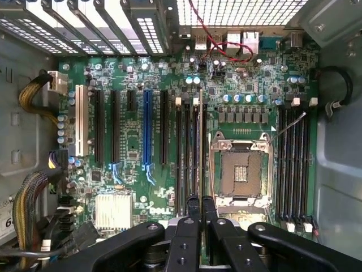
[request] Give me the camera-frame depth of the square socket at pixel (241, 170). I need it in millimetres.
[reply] 274 mm
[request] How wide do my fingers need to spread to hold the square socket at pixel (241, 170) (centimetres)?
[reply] 4.8 cm
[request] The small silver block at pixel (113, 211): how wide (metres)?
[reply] 0.045 m
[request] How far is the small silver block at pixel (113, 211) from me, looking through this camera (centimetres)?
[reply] 27.5 cm
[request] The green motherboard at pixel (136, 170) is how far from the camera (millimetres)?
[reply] 282 mm
